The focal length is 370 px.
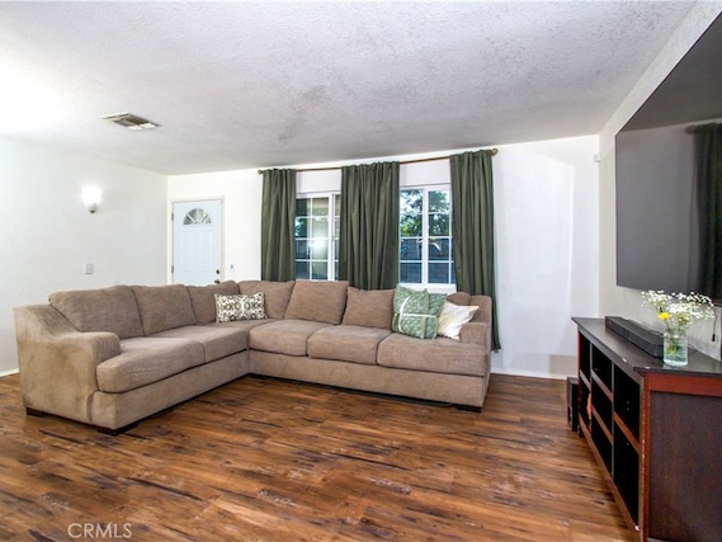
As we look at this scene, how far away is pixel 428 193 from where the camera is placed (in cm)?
437

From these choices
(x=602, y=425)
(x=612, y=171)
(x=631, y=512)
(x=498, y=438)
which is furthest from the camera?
(x=612, y=171)

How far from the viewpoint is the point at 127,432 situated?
8.28ft

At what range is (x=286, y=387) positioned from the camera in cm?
354

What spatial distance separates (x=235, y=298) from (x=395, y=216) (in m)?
2.10

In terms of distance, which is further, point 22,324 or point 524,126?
point 524,126

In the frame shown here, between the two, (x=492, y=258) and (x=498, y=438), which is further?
(x=492, y=258)

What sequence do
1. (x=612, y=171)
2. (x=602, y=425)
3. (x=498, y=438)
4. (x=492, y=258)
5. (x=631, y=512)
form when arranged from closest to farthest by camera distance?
(x=631, y=512), (x=602, y=425), (x=498, y=438), (x=612, y=171), (x=492, y=258)

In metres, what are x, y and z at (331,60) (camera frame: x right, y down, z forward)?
(-0.18, -1.30, 2.28)

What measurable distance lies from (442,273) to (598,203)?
1666mm

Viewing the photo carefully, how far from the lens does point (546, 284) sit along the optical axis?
154 inches

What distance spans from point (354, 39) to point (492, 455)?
102 inches

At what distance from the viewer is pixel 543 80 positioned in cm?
258

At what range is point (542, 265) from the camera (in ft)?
12.9

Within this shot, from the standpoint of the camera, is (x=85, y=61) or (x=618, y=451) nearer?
(x=618, y=451)

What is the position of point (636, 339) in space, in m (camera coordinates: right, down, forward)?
(1.39, 0.35, 1.93)

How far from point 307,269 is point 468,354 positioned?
2.65 m

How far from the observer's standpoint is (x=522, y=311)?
3.98 m

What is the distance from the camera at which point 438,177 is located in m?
4.26

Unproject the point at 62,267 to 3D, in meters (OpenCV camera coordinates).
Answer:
(-3.49, -0.05, 4.21)

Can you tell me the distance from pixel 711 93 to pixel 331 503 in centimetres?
245

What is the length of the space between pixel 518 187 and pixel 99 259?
508 centimetres

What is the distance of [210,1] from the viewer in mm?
1722
